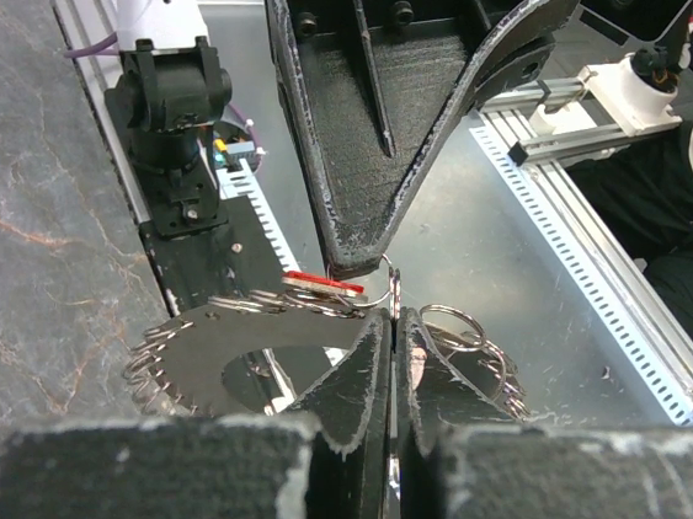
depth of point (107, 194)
~541 mm.
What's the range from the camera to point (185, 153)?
~546 mm.
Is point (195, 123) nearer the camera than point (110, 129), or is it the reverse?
Point (195, 123).
